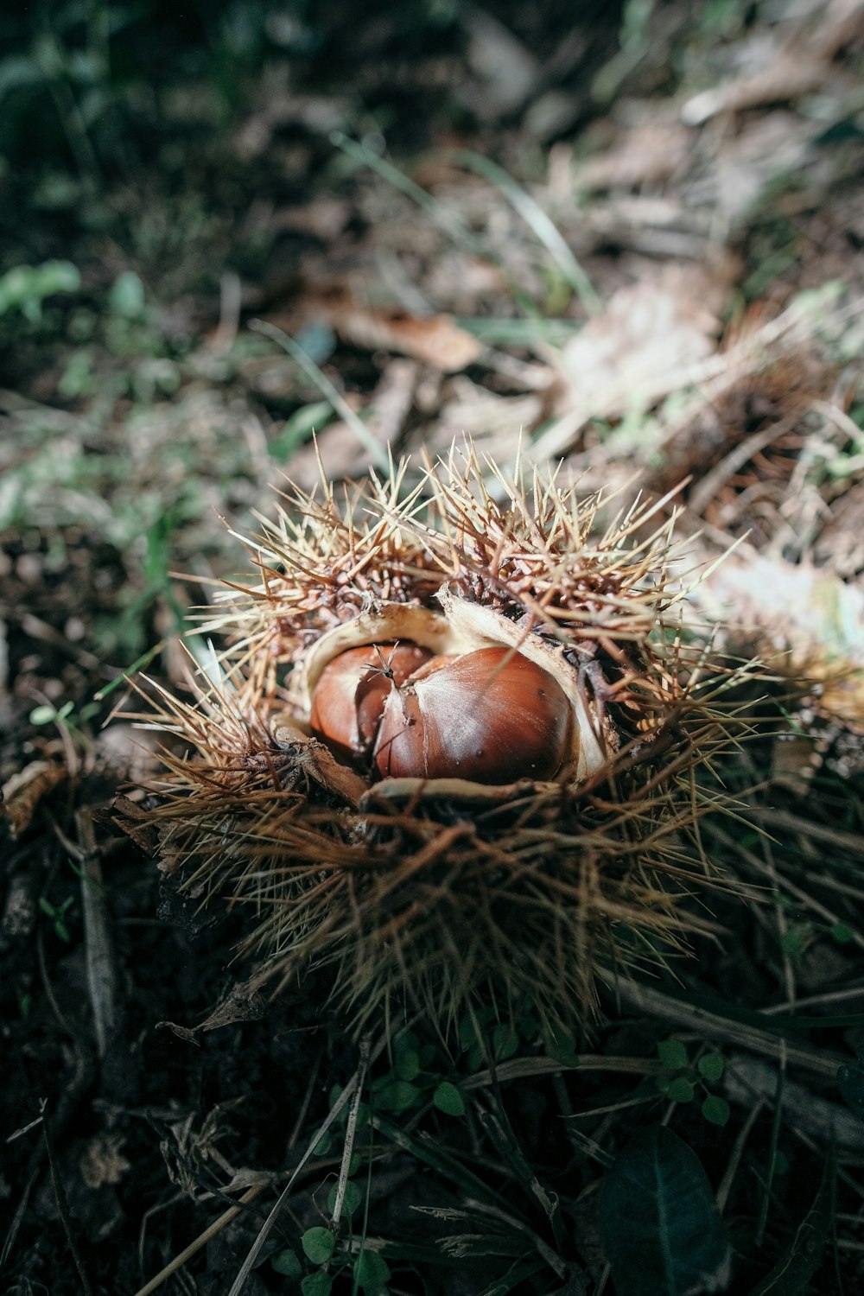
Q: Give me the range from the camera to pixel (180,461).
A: 20.6 cm
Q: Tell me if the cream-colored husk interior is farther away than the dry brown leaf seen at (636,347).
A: no
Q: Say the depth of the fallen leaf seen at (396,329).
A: 21.8 cm
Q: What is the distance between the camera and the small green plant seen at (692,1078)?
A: 12.7 cm
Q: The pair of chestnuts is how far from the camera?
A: 11.8 cm
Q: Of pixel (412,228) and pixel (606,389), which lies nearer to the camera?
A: pixel (606,389)
